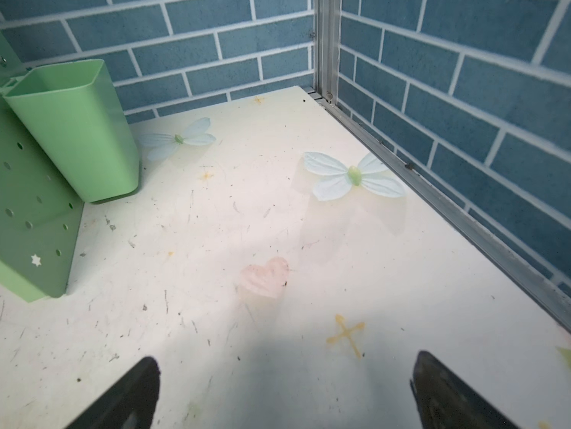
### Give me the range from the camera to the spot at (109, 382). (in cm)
Maybe 15.0 cm.

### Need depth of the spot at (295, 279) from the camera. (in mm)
About 190 mm.

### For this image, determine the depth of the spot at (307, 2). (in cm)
42.0 cm, roughly.

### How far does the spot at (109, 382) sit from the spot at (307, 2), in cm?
It's about 51.1 cm.

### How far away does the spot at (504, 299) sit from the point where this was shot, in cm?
I'd estimate 16.9 cm.

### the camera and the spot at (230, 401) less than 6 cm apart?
no

